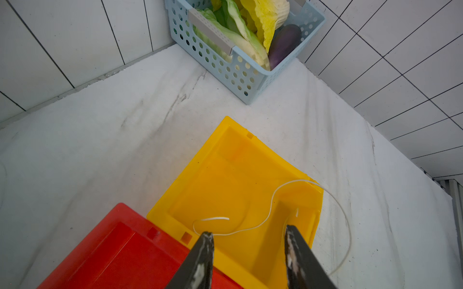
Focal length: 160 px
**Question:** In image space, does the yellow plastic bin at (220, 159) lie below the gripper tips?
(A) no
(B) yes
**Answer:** A

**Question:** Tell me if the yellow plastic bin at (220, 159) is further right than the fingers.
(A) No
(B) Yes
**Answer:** A

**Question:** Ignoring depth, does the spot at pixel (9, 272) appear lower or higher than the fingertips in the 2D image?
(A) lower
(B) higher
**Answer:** A

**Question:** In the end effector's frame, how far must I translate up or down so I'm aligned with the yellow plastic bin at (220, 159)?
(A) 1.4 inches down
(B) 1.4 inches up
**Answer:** A

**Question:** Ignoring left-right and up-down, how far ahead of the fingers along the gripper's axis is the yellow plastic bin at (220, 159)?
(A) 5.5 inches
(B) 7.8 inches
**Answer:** A

